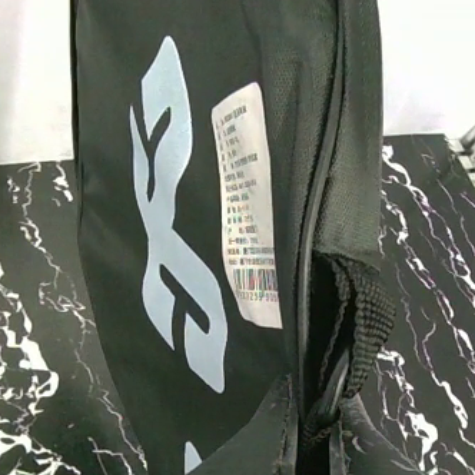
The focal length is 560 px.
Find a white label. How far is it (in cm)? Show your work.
Position in the image: (251, 202)
Endpoints: (236, 90), (256, 325)
Size in pixels = √((256 − 236)² + (325 − 90)²) = 236 px
True size ≈ 5.7 cm
Distance = focal length × true size / size in pixels = 560 × 5.7 / 236 = 13.5 cm
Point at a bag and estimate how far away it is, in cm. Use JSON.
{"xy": [191, 145], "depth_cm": 15.8}
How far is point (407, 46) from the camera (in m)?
0.57
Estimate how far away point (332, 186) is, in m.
0.11
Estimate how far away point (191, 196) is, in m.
0.17
